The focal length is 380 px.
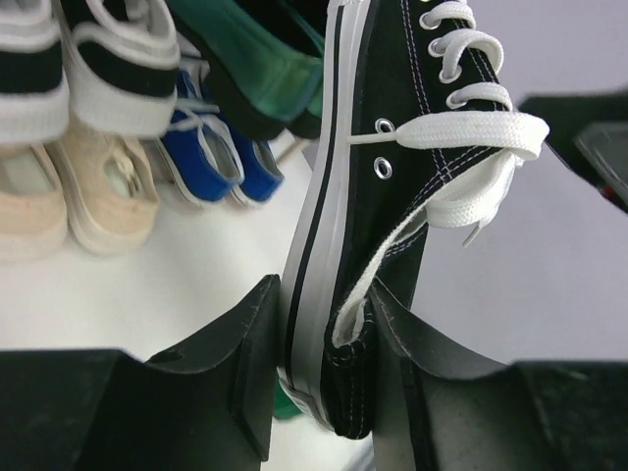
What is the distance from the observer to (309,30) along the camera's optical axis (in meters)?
0.393

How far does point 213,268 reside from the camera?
531 millimetres

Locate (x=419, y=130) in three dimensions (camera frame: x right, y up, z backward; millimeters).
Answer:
(35, 37, -133)

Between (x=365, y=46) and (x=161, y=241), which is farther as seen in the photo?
(x=161, y=241)

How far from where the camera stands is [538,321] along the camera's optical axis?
0.634 m

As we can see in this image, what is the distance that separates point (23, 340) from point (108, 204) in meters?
0.152

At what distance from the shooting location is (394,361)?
78 mm

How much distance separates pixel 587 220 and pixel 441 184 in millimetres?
551

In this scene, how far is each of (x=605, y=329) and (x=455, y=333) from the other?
237 mm

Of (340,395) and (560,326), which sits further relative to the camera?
(560,326)

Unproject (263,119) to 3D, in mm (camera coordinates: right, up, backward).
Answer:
(-55, 115, -376)

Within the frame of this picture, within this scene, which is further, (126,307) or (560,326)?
(560,326)

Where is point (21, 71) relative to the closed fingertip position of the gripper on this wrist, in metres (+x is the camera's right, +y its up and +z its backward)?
(-0.169, 0.112, -0.064)

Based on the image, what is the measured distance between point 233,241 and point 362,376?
0.477 meters

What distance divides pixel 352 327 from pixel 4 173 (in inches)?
13.74

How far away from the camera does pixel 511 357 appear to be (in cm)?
67.9

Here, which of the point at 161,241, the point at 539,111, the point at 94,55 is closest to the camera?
the point at 94,55

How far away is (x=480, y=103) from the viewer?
14.2 cm

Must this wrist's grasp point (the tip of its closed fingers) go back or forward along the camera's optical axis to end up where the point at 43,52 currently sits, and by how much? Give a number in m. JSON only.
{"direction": "forward", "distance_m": 0.068}

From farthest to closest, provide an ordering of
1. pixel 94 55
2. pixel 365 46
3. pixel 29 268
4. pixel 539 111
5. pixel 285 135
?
pixel 285 135 > pixel 29 268 > pixel 539 111 > pixel 94 55 > pixel 365 46

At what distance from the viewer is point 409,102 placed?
0.145m

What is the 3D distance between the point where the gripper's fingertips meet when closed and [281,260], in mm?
473

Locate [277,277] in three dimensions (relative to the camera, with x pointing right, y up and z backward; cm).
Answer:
(-1.5, -1.5, -14.0)

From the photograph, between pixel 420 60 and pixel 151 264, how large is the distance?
0.424 m

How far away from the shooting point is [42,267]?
0.399 m

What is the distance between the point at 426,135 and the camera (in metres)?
0.132

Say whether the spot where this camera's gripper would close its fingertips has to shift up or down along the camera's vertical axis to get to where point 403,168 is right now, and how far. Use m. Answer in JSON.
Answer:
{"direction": "up", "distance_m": 0.043}
